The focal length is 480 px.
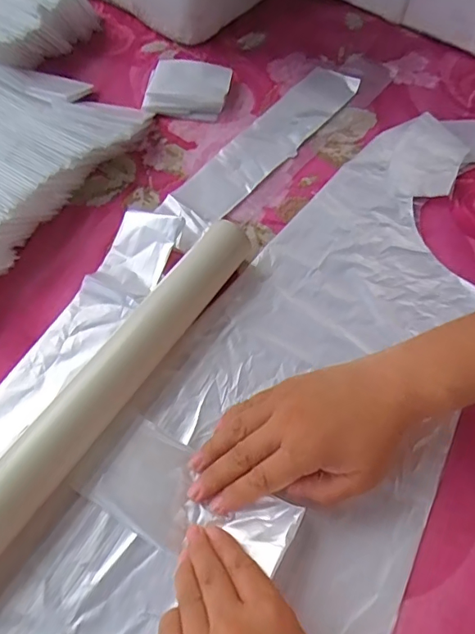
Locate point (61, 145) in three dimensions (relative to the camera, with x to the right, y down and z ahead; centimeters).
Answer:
(-15.5, -15.0, 41.6)

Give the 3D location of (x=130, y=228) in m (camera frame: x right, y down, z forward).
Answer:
(-0.093, -0.077, 0.412)

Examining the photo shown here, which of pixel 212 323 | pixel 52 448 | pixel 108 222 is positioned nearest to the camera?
pixel 52 448

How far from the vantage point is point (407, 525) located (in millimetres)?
313

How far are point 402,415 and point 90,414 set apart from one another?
20.9cm

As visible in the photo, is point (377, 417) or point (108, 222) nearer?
point (377, 417)

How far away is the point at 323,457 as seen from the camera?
28.8 centimetres

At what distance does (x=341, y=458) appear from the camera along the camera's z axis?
0.288 metres

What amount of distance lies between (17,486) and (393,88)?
0.536m

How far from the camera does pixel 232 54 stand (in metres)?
0.552

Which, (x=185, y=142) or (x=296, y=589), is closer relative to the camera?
(x=296, y=589)

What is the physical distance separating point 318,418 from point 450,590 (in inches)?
5.36

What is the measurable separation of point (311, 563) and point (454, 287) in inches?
9.80

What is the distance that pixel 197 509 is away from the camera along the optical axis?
1.027 feet

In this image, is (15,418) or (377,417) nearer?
(377,417)

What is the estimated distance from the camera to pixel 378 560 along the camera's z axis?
0.302 meters

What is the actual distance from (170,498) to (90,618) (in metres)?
0.079

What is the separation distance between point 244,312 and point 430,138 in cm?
27.6

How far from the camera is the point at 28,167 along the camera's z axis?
402 mm

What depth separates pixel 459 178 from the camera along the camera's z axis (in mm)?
471

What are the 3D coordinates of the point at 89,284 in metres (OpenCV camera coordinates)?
(-0.120, -0.026, 0.387)

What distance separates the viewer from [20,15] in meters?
0.491

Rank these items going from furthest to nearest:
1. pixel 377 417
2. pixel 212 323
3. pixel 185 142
1. pixel 185 142
2. pixel 212 323
3. pixel 377 417
